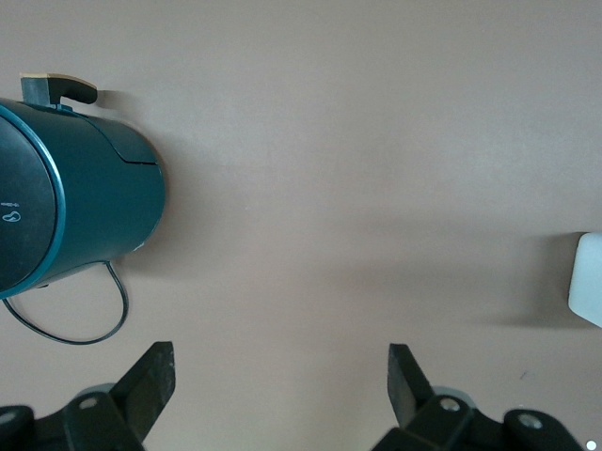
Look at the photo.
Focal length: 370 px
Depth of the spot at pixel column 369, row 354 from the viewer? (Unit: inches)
25.4in.

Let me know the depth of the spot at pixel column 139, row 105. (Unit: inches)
23.4in.

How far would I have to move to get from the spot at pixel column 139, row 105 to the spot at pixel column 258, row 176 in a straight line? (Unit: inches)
8.9in.

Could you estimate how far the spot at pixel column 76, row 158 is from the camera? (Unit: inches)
15.7in.

